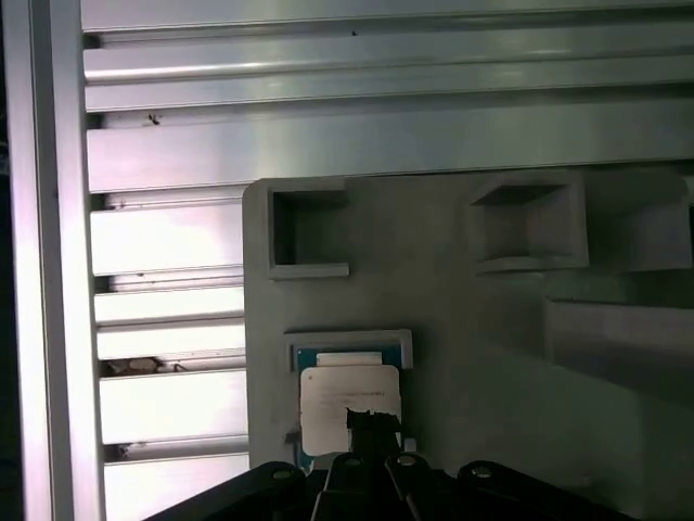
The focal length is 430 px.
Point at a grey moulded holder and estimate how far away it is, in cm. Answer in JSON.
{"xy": [301, 206], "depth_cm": 19.6}
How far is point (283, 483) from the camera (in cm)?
10.6
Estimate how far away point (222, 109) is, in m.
0.211
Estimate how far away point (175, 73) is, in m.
0.210
